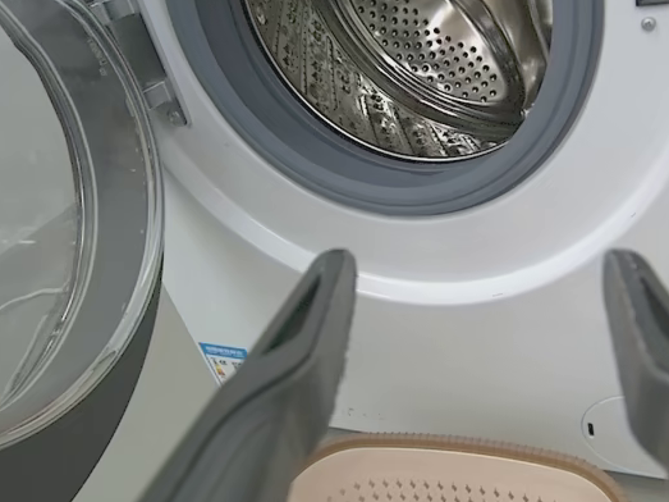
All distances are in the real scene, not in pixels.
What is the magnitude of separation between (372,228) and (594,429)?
0.920 ft

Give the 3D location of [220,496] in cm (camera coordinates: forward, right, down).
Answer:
(7.4, -1.2, 2.7)

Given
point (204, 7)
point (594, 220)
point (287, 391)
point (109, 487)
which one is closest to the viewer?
point (287, 391)

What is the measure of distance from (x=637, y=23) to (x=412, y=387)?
0.414 metres

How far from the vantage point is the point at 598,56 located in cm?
38.8

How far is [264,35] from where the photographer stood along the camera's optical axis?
1.989ft

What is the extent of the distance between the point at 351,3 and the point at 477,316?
471mm

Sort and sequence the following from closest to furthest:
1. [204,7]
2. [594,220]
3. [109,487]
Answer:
[594,220] < [204,7] < [109,487]

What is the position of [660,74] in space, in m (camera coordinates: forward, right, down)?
(0.372, 0.207, -0.114)

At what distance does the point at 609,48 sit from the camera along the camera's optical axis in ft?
1.252

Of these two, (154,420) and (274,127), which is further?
(154,420)

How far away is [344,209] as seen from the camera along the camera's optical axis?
0.574m

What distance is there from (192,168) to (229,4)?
0.155m

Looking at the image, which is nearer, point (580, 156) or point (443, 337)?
point (580, 156)

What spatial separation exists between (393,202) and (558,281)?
0.507 ft

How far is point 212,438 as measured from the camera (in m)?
0.081

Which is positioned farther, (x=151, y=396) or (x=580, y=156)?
(x=151, y=396)

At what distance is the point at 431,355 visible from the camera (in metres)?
0.602

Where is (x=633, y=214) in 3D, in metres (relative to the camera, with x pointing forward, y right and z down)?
(0.418, 0.211, -0.026)

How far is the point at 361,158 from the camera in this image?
0.585 m

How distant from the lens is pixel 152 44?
0.566 meters

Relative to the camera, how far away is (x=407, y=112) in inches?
30.67

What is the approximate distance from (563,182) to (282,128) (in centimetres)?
26.2
